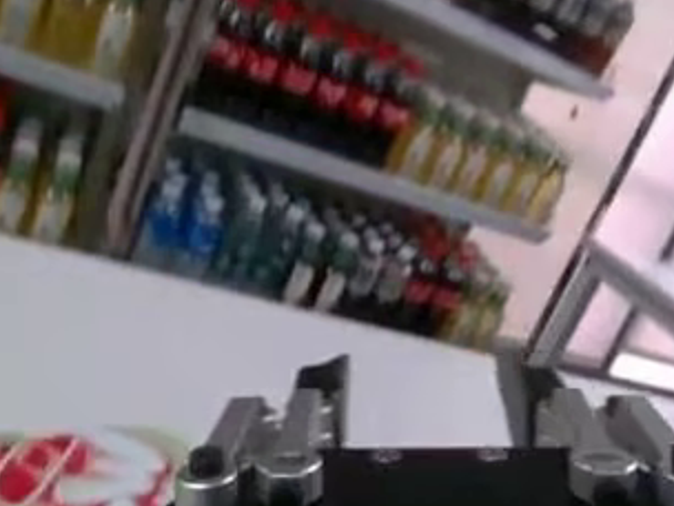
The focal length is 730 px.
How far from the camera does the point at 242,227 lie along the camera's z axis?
1415 mm

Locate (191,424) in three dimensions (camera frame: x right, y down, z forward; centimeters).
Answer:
(-7.5, 8.9, 39.4)

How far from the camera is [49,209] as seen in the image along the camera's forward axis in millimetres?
1286

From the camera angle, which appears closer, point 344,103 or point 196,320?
point 196,320

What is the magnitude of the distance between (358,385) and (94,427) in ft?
0.638

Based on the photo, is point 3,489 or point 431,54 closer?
point 3,489

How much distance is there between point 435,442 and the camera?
48.5 centimetres

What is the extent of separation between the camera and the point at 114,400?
0.387 metres

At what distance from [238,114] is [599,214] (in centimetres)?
80.9

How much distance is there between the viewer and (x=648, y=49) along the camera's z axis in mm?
1563

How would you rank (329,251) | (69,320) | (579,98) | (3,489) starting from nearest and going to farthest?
(3,489)
(69,320)
(329,251)
(579,98)

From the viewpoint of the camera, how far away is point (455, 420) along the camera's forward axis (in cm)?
51.9

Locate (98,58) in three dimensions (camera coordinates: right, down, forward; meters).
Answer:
(-0.395, -0.324, 1.223)

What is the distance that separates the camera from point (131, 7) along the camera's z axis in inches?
47.60

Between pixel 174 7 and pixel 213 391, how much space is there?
87.9 cm

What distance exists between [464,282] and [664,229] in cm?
136.0

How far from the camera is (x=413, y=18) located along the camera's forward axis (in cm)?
166.3

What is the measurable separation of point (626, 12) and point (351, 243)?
0.783m

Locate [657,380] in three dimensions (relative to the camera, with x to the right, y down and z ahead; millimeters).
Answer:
(1313, 520, 2949)

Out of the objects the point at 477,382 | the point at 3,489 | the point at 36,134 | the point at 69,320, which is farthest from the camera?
the point at 36,134

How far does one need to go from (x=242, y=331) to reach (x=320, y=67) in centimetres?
95.0

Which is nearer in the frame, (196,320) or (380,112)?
(196,320)

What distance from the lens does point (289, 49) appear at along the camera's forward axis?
1.336m
